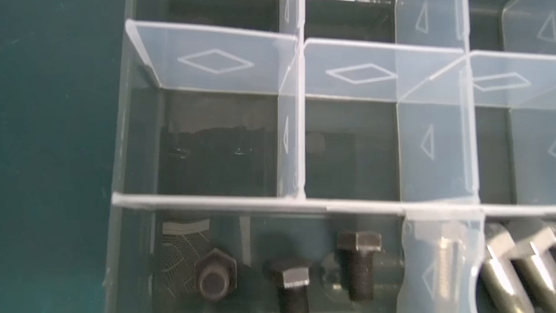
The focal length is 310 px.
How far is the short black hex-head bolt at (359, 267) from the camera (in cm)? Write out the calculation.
Physical size ~ 3.3 cm
Edges: (359, 231), (359, 301)
Apparent size = 301 - 231 = 70 px
Depth = focal length * physical size / apparent size = 310 * 3.3 / 70 = 14.6 cm
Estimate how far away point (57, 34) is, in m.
0.179
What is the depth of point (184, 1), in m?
0.183
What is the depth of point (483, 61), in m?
0.135
